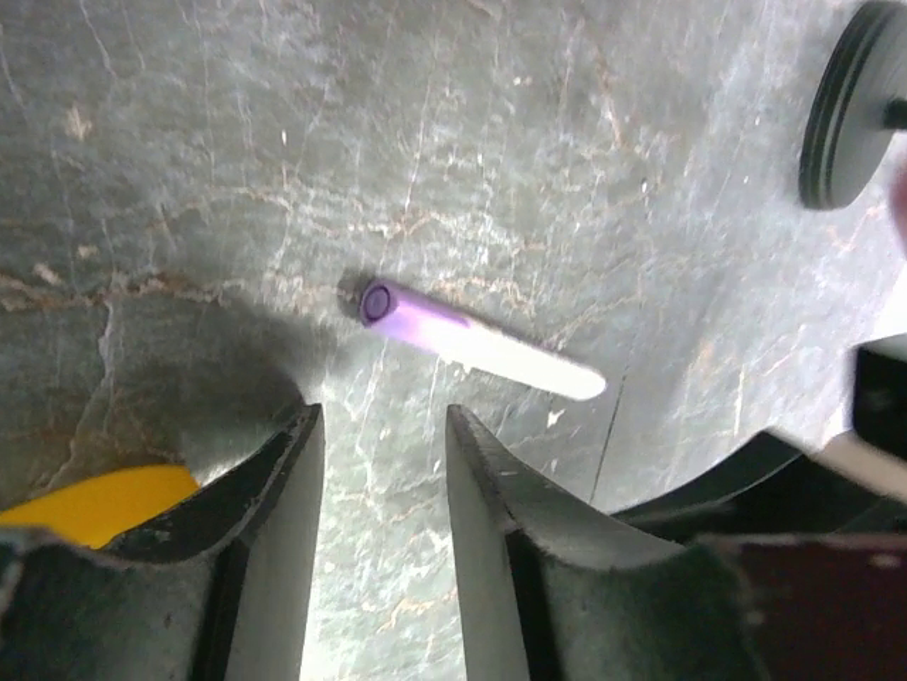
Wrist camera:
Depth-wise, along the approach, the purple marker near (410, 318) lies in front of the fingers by 0.9in.
